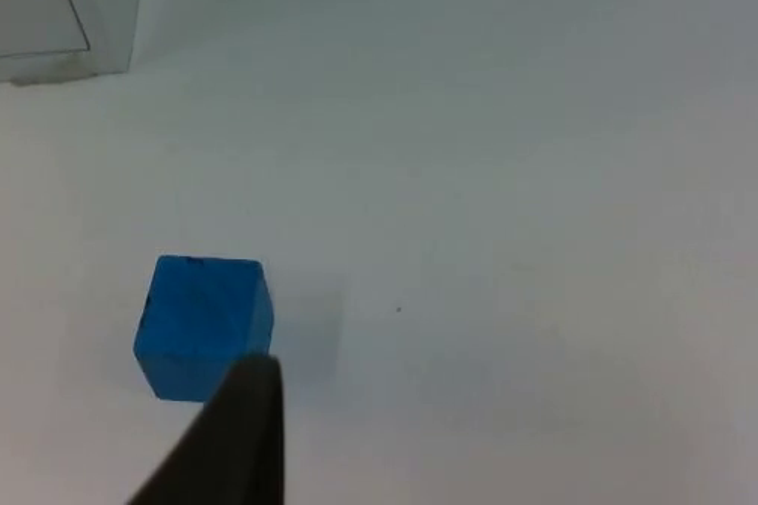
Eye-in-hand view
[request] Does the blue block have a width larger than 0.03 metres? Yes or no?
[reply] Yes.
[request] Guess how far the blue block is from the lens. Report lengths in m. Leave out the unit.
[reply] 0.406
